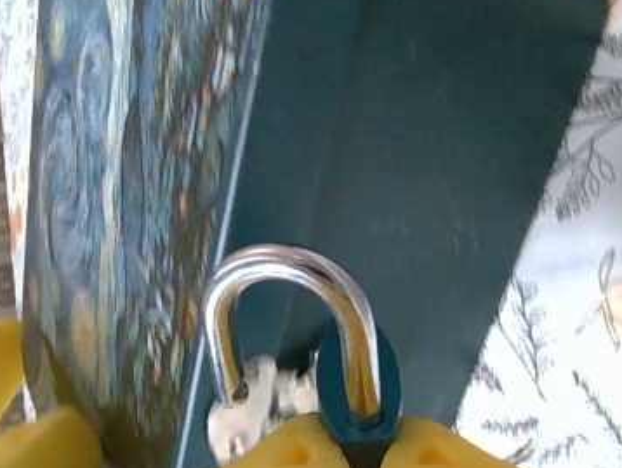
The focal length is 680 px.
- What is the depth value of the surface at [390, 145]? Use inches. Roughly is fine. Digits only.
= 4
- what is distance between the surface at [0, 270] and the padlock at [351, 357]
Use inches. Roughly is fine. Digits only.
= 30
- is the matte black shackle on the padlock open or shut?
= The shackle is shiny silver metal, not matte black, and it's open.
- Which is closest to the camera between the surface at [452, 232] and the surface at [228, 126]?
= surface at [228, 126]
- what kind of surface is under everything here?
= It's a white surface with a grey leafy plant print.
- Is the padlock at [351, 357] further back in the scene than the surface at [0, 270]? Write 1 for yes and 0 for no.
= 0
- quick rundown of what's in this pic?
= A padlock with an open, shiny shackle and some silvery keys sit by the yellow gripper fingers, over a flat dark green item with a painterly blue patterned strip to its left, all on a leaf-print surface.
